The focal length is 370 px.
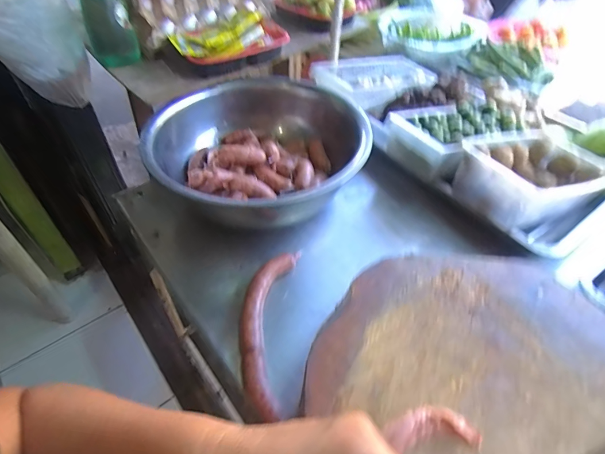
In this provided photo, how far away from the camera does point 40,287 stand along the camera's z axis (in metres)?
1.063

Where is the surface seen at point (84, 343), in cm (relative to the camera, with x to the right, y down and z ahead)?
(-72.0, 38.6, 120.6)

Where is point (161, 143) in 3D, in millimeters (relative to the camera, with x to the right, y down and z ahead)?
(-263, -155, 686)

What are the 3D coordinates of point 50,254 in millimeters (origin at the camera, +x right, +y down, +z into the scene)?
(-871, 96, 1253)

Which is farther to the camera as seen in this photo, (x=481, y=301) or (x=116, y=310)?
(x=116, y=310)

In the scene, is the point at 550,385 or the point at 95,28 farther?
the point at 95,28

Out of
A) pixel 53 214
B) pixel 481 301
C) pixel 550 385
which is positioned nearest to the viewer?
pixel 550 385

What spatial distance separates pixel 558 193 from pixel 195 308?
0.555 m

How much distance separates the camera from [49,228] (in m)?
1.216

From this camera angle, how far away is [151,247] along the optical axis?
2.052 ft

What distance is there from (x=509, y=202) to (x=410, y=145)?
18.8 cm

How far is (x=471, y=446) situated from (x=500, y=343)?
12.2cm

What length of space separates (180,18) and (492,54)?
0.770m

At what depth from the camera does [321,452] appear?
0.197 metres

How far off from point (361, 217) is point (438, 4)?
84.1cm

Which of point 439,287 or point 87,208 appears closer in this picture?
point 439,287

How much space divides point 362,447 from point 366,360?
0.661 ft

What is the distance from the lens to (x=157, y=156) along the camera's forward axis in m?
0.687

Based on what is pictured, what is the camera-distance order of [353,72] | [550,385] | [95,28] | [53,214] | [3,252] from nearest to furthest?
[550,385]
[95,28]
[353,72]
[3,252]
[53,214]

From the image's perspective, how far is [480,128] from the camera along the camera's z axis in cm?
68.7

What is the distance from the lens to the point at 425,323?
1.415 ft

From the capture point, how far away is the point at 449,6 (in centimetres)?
119.9

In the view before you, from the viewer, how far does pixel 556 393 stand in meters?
0.386
